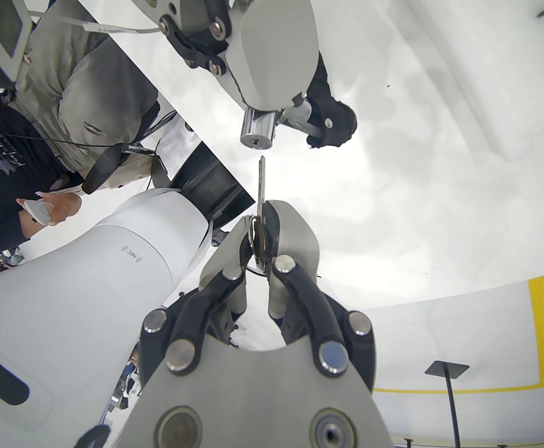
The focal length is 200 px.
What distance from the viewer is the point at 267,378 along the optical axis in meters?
0.054

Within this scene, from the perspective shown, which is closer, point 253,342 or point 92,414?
point 92,414

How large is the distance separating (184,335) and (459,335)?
210.3 centimetres

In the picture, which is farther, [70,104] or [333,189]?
[70,104]

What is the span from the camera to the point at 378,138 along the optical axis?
0.308m

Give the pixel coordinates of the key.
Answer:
(260, 181)

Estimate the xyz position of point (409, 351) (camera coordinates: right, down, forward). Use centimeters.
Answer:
(125.5, 116.7, 164.1)

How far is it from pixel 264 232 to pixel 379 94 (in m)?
0.303

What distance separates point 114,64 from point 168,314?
2.218 ft

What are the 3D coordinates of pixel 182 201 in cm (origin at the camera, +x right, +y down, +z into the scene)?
(-21.3, -4.0, 52.9)

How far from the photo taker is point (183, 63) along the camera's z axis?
34.2 cm

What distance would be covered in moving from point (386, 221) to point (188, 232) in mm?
429

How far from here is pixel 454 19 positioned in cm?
19.4

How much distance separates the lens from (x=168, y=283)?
16.41 inches

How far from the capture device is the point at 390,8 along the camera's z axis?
8.62 inches

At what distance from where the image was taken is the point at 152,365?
6.0 centimetres

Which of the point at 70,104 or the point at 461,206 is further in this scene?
the point at 70,104

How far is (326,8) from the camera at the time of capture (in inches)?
9.50
